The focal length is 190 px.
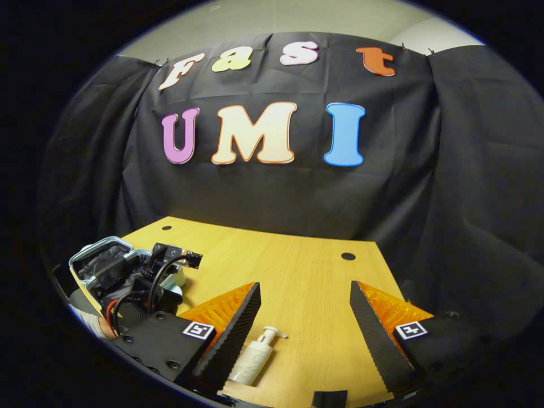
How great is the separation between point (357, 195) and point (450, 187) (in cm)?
47.8

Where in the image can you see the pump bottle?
(254, 357)

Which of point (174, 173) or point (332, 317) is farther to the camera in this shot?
point (174, 173)

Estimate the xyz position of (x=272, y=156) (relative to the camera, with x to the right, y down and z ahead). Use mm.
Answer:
(-2, -235, 768)

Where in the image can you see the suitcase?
(95, 255)

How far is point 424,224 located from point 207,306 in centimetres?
102.0

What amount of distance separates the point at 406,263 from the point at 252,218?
89.3cm

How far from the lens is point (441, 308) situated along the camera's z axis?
0.422 meters

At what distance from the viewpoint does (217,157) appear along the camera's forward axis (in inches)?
31.66

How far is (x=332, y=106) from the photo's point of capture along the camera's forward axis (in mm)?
670

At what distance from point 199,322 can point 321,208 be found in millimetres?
762

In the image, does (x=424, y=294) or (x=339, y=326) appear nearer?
(x=339, y=326)

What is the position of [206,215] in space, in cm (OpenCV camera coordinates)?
(-34.7, 6.6, 91.3)

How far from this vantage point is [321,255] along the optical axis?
2.078ft

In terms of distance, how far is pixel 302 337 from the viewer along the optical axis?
285 millimetres

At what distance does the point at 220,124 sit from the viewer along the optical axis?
2.535 ft

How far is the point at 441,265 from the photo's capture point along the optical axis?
1.716 ft

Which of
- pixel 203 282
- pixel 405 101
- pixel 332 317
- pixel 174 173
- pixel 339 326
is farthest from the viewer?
pixel 174 173

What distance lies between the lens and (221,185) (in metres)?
0.849
